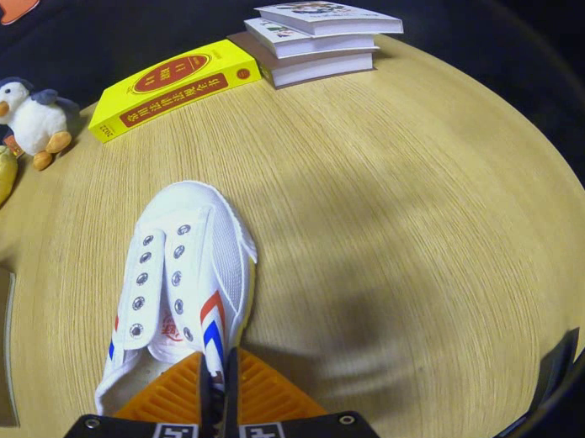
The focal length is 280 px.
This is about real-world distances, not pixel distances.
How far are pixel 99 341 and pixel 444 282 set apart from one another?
0.28 metres

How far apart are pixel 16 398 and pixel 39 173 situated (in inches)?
16.65

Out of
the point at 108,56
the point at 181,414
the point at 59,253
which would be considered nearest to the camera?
the point at 181,414

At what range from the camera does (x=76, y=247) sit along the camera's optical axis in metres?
0.23

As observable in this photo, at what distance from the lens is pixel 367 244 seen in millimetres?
202

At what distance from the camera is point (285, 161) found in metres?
0.25

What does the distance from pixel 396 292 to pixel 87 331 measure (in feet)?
0.85

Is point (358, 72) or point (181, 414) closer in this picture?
point (181, 414)

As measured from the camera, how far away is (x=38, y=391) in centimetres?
13.4

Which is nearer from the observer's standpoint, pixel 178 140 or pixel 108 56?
pixel 178 140

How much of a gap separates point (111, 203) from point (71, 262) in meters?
0.09

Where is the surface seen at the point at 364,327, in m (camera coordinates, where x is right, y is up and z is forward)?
(0.052, -0.081, 0.170)

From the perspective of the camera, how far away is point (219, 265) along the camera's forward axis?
0.15 meters

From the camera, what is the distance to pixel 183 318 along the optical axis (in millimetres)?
131

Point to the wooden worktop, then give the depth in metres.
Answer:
(386,203), 0.219 metres

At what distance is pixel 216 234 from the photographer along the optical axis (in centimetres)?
16.0

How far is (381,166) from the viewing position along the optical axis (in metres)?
0.24

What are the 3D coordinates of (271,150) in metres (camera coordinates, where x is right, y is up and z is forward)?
(-0.018, 0.076, 0.262)
